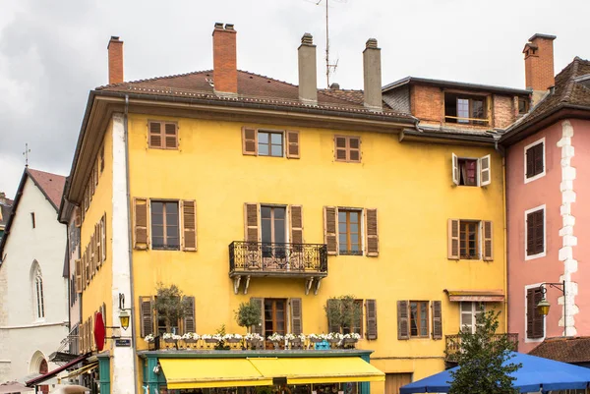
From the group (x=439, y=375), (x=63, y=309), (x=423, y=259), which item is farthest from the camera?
(x=63, y=309)

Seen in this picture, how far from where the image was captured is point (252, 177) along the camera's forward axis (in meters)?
27.2

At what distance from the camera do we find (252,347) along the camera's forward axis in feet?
84.8

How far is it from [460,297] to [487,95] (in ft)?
21.7

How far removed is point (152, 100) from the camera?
85.0ft

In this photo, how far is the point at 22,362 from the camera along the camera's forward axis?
56938 mm

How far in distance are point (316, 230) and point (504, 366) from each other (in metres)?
8.13

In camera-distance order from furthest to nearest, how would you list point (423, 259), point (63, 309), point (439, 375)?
point (63, 309) → point (423, 259) → point (439, 375)

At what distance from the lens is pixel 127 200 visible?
2577cm

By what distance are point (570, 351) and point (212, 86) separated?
12688mm

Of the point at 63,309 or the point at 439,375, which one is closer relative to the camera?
the point at 439,375

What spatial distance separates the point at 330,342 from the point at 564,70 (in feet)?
41.0

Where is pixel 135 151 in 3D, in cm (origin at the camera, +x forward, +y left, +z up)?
(2608, 436, 123)

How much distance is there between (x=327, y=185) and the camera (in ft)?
92.1

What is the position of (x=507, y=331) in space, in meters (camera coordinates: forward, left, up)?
(29.22, -6.51, -4.12)

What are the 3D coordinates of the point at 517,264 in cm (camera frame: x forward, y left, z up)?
(2897, -675, -206)

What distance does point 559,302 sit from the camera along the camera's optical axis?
26.7 m

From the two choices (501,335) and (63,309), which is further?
(63,309)

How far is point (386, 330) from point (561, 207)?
20.2 ft

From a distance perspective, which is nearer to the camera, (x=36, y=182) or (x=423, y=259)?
(x=423, y=259)

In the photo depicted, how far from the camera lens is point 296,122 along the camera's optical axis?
2780cm

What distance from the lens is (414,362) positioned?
28.3 meters

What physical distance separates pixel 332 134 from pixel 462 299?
635 cm
